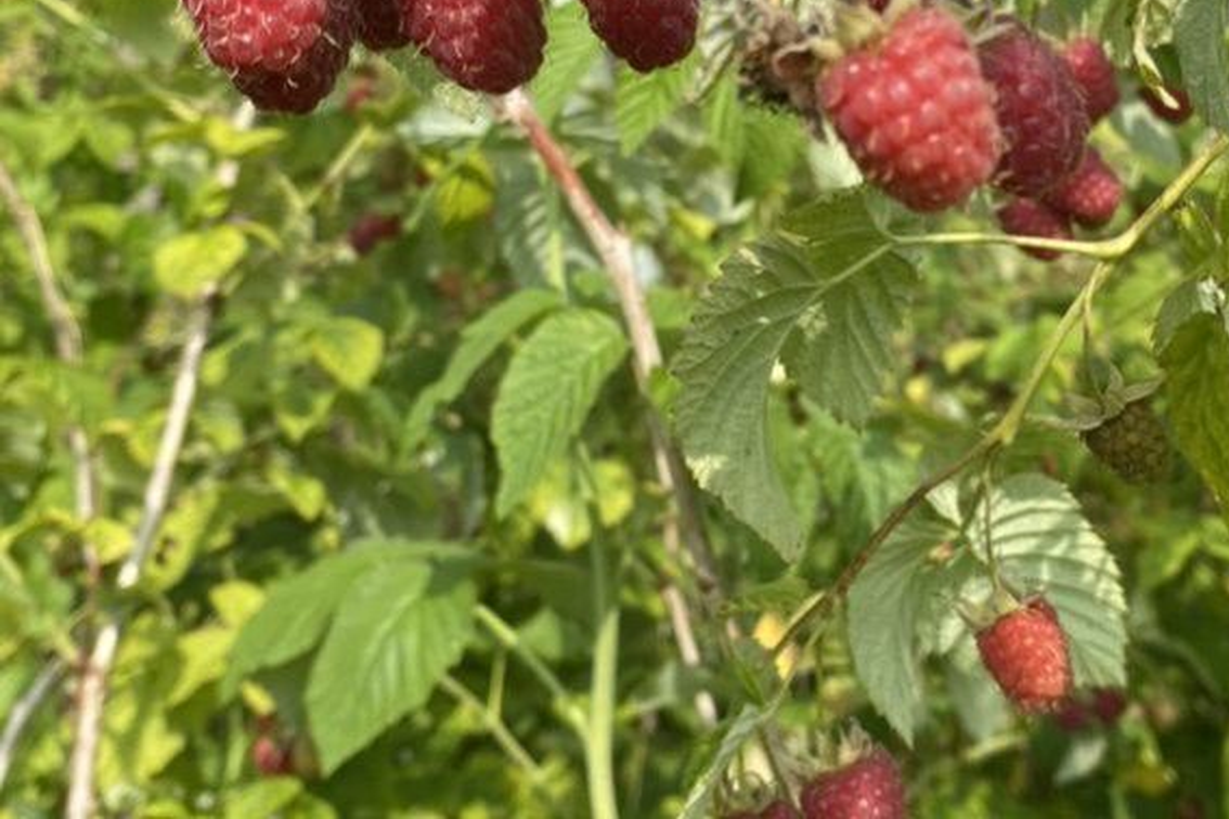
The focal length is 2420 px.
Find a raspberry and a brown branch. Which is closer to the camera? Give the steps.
Raspberry: at (915, 111), depth ≈ 25.2 cm
Brown branch: at (642, 373), depth ≈ 46.4 cm
Comparison: 25.2 < 46.4
Answer: raspberry
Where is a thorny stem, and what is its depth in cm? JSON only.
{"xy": [1028, 386], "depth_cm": 34.2}
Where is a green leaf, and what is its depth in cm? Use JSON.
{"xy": [798, 326], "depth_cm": 33.8}
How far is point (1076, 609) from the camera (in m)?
0.385
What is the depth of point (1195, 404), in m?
0.310
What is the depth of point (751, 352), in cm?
33.2
